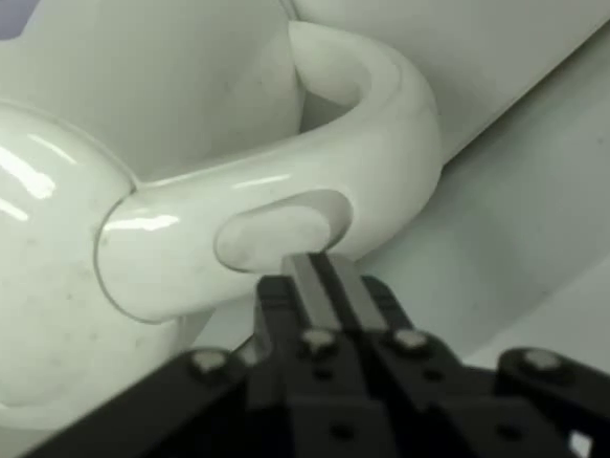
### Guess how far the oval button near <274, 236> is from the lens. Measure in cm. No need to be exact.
20 cm

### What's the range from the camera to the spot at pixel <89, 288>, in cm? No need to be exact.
20 cm

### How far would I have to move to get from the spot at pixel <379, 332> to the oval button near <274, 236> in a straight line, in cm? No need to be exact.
6 cm

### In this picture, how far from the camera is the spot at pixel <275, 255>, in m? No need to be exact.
0.20 m

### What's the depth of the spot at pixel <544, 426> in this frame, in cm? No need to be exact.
11 cm

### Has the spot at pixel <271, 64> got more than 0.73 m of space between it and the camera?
No

